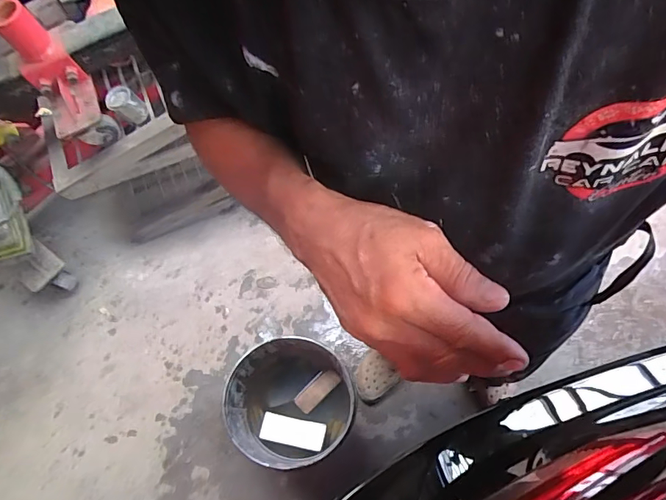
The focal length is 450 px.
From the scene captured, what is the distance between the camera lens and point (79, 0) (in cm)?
143.4

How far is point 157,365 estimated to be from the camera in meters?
1.345

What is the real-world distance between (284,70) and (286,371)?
104.6 cm

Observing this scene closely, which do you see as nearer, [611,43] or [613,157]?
[611,43]

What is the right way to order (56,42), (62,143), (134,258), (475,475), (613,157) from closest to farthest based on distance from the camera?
1. (613,157)
2. (475,475)
3. (56,42)
4. (62,143)
5. (134,258)

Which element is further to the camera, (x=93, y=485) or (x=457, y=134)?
(x=93, y=485)

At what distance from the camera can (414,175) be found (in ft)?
0.996

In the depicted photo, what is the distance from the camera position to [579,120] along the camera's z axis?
0.216m

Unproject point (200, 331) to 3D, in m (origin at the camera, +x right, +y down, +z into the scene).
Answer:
(-0.410, 0.259, 1.391)

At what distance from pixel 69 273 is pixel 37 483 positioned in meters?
0.616

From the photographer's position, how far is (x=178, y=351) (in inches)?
53.64

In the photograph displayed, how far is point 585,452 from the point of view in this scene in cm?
38.9

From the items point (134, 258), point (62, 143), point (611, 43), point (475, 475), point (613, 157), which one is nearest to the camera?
point (611, 43)

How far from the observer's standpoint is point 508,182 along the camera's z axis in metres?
0.255

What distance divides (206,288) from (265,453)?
630mm

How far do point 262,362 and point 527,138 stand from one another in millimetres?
1036

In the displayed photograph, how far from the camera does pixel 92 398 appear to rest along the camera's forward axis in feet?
4.289

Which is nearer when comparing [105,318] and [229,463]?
[229,463]

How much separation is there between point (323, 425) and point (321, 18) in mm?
1051

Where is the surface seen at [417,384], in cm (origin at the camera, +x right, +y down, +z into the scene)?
(25.1, 40.0, 126.9)

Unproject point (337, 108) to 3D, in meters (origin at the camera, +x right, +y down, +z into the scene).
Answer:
(0.003, -0.079, 0.264)

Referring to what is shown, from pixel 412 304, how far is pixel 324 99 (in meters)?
0.125

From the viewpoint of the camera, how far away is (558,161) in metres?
0.241
